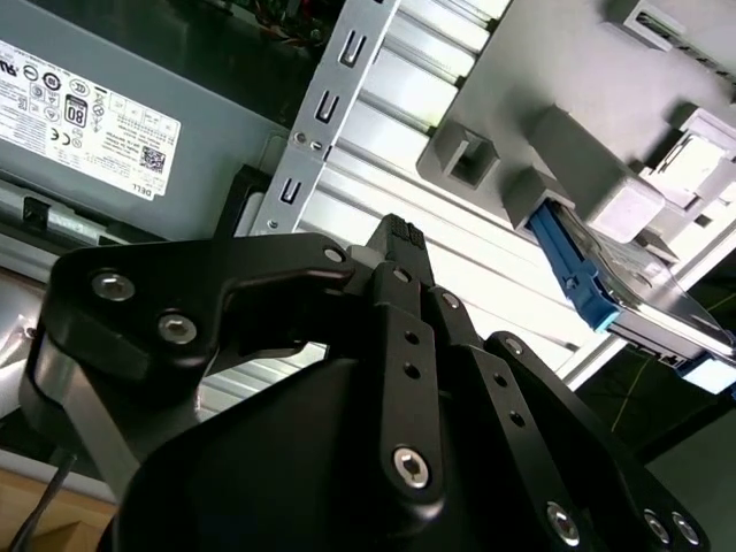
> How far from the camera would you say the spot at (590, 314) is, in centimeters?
approx. 23.1 centimeters
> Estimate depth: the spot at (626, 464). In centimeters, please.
approx. 8.9 centimeters
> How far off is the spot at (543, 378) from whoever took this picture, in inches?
approx. 4.3 inches
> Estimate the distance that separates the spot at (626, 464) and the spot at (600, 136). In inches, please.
approx. 11.9 inches
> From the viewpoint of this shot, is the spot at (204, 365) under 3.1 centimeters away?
nope
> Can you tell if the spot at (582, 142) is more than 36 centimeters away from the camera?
nope
